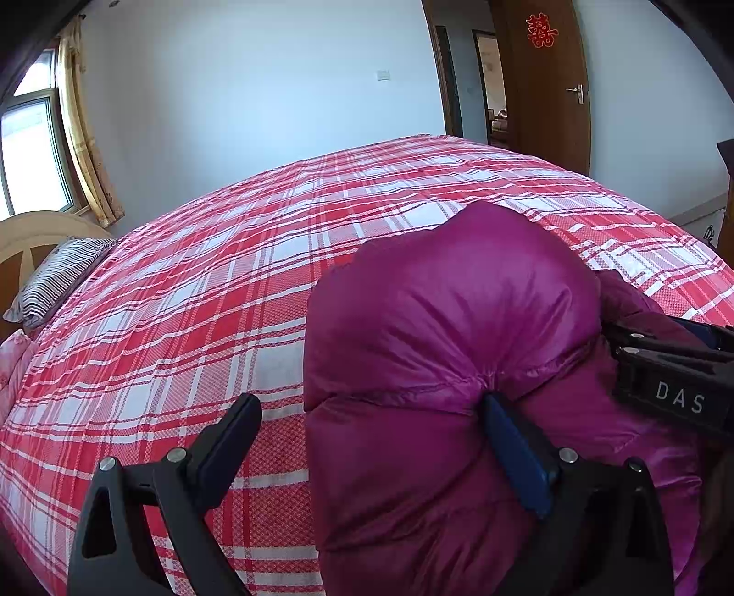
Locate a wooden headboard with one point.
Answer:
[28, 229]

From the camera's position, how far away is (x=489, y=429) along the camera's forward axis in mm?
94

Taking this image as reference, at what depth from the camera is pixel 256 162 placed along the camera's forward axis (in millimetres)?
1703

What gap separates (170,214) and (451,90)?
12.146 feet

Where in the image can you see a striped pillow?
[55,280]

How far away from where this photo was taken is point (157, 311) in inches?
11.68

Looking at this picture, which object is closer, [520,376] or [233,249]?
[520,376]

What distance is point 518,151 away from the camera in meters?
2.081

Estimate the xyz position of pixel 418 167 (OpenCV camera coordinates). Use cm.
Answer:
(10.4, -31.9, 54.3)

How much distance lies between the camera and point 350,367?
0.337 feet

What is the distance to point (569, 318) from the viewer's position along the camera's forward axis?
0.090 m

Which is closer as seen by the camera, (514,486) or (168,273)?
(514,486)

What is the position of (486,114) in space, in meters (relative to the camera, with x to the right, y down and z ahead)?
(1.706, -2.943, 3.100)

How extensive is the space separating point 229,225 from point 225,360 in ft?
1.265

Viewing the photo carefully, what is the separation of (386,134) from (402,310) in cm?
216.6

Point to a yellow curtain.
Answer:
(87, 133)

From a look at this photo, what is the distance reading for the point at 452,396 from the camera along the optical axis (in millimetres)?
101

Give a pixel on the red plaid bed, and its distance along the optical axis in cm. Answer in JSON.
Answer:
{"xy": [207, 298], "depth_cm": 28.3}

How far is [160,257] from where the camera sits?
1.534ft

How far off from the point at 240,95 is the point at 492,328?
2213 millimetres

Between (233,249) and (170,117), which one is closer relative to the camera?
(233,249)
